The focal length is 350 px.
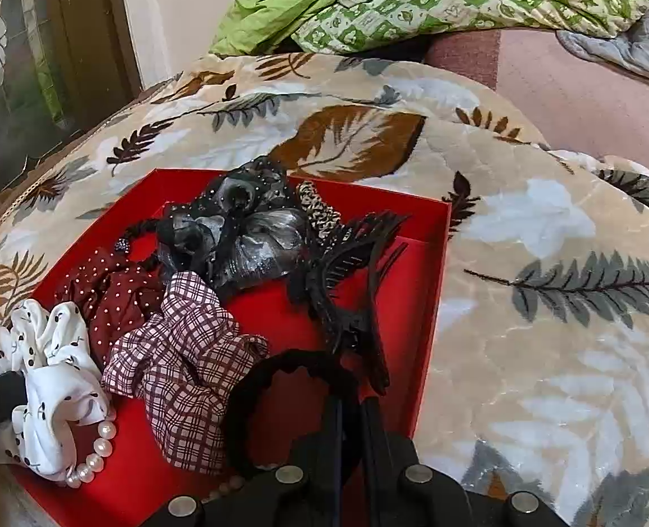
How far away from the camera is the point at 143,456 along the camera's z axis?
4.94 inches

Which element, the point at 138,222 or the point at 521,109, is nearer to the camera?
the point at 138,222

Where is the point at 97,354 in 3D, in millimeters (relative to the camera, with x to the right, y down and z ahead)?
(-117, 41, 144)

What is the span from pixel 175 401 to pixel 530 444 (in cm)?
15.8

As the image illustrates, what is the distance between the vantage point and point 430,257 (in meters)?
0.21

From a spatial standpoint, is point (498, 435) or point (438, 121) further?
point (438, 121)

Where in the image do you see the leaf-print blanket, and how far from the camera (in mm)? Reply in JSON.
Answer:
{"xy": [603, 294], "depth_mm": 182}

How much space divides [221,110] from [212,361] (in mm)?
356

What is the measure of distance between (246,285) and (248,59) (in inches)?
19.36

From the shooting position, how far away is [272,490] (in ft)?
0.21

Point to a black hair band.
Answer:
(290, 365)

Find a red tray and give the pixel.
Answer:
(424,287)

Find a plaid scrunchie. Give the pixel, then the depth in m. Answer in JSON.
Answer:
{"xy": [183, 343], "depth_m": 0.139}

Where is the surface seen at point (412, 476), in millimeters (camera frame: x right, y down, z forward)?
(20, 50, 68)

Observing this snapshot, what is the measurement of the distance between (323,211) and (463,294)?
3.72 inches

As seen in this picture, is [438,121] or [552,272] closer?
[552,272]

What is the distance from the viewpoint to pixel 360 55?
1.493 ft

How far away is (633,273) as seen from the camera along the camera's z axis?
190mm

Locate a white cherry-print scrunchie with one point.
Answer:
(43, 371)

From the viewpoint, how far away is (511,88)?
13.59 inches

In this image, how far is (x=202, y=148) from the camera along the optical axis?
360 millimetres

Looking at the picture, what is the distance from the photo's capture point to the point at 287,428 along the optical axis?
0.14 m

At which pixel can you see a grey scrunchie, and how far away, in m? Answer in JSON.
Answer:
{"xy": [239, 225], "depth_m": 0.190}
